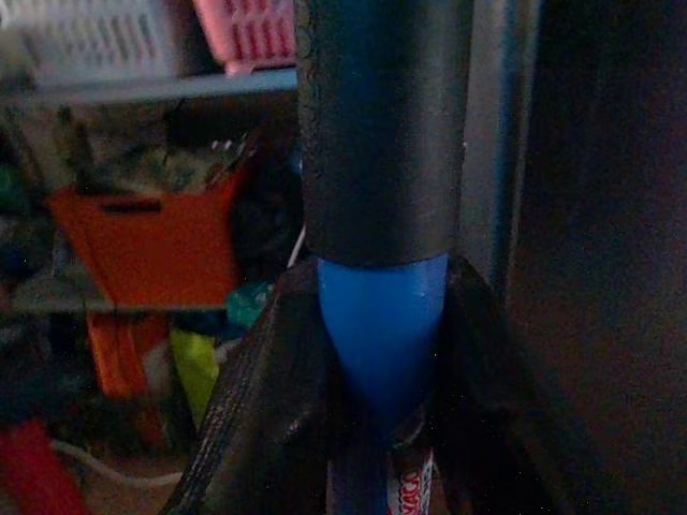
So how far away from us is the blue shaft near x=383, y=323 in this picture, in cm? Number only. 6.4
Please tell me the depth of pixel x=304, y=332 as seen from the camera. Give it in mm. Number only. 66
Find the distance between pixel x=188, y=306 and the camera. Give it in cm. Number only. 75.8
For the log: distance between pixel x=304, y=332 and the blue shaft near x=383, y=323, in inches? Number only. 0.5
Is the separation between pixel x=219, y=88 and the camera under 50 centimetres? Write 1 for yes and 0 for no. 0
